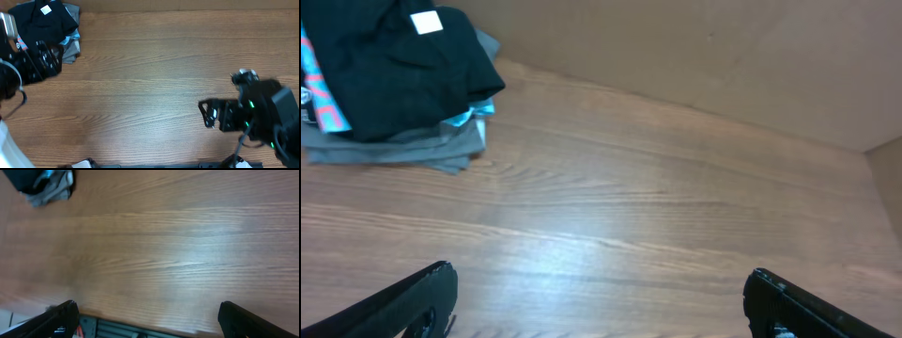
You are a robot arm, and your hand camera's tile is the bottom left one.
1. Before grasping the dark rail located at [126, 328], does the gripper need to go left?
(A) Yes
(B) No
(A) Yes
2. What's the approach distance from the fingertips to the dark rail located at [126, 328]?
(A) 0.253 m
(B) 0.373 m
(A) 0.253 m
